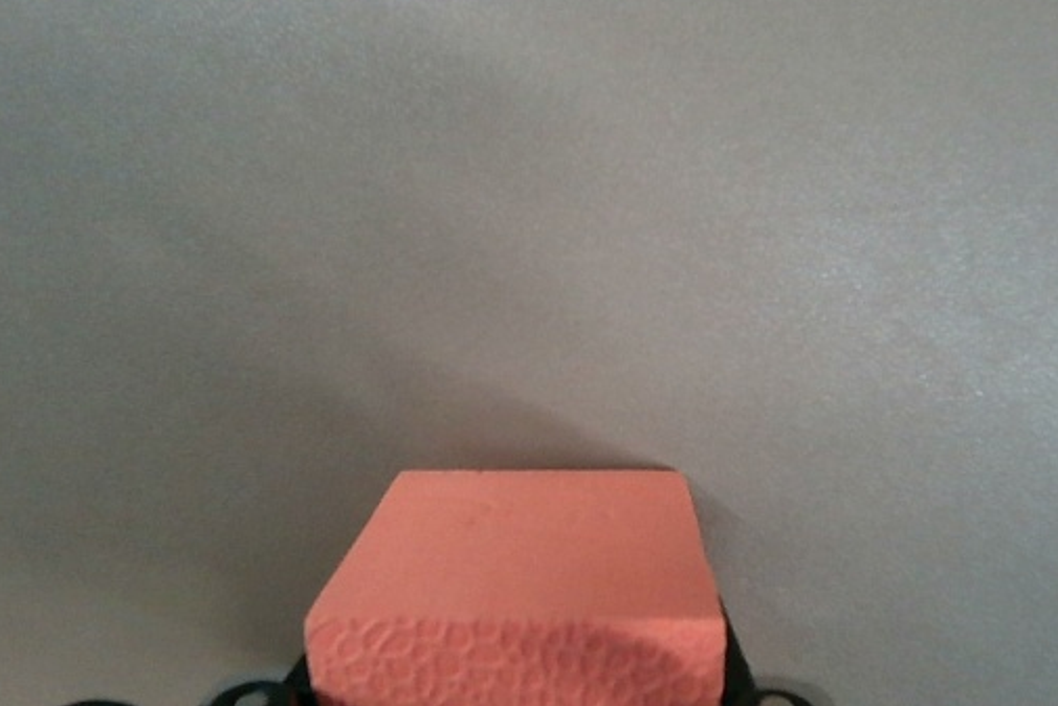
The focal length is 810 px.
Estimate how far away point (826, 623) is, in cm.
17.4
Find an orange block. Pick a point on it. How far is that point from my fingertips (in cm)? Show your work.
Where the fingertips would meet: at (535, 653), depth ≈ 16.4 cm
Orange block: at (518, 625), depth ≈ 11.1 cm
Forward = object depth − fingertip depth = 11.1 − 16.4 = -5.3 cm
Right of the fingertips ≈ 0.1 cm
Down from the fingertips ≈ -2.4 cm
Distance = √(forward² + right² + down²) = √((-5.3)² + 0.1² + (-2.4)²) = 5.8 cm
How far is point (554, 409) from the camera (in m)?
0.167
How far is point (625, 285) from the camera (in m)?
0.162
